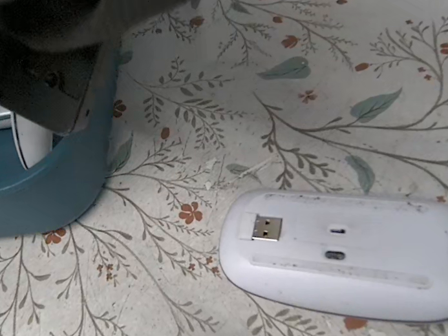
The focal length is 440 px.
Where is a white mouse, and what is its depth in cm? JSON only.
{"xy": [353, 256], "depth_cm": 18.9}
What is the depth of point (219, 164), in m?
0.264
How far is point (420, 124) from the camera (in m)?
0.241
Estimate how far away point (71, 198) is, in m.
0.250
